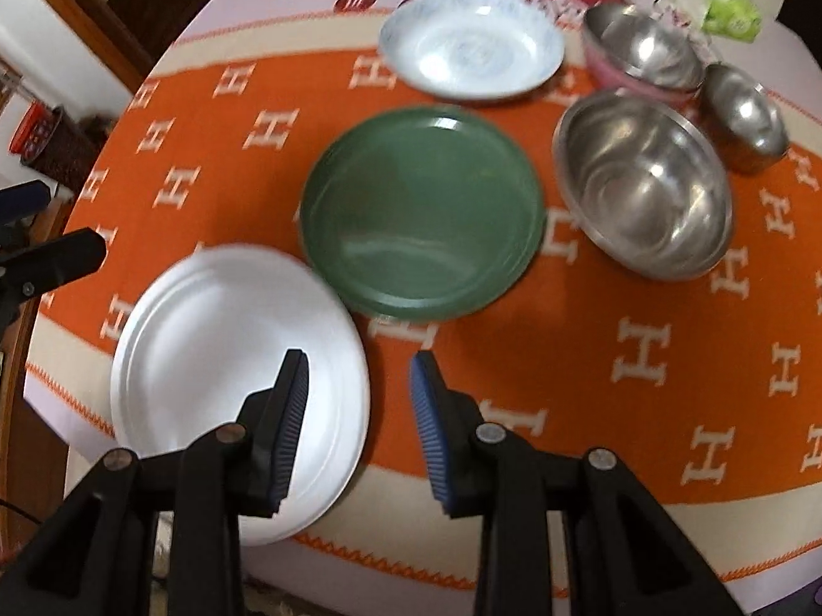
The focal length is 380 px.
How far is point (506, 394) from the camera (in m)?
0.222
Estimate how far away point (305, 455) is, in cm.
23.3
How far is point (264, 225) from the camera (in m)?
0.311
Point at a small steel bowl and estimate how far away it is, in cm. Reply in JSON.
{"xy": [632, 52], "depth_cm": 24.5}
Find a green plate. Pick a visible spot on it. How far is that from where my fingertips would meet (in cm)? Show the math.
Where the fingertips would meet: at (361, 365), depth ~ 12.9 cm
Green plate: at (424, 207), depth ~ 27.8 cm
Ahead = object depth - fingertip depth = 27.8 - 12.9 = 14.9 cm
Right of the fingertips ~ 4.8 cm
Down from the fingertips ~ -7.6 cm
Distance = sqrt(ahead**2 + right**2 + down**2) = sqrt(14.9**2 + 4.8**2 + (-7.6)**2) = 17.4 cm
